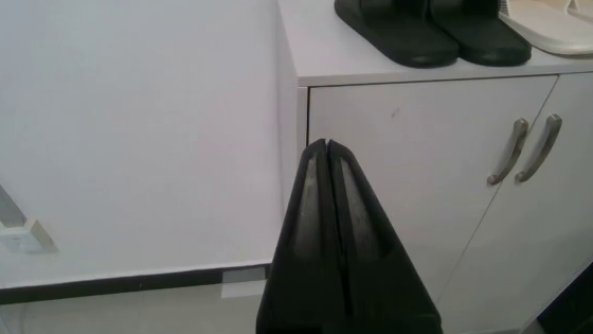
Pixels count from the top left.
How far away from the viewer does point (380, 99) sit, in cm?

About 34.7 centimeters.

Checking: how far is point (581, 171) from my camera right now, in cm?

47.8 centimeters, roughly.

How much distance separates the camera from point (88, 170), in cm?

That's 73.1 centimeters.

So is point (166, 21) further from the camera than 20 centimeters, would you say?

yes

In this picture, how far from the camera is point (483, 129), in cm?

Looks like 39.9 centimeters.

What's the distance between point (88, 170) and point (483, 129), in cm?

~74.4 centimeters

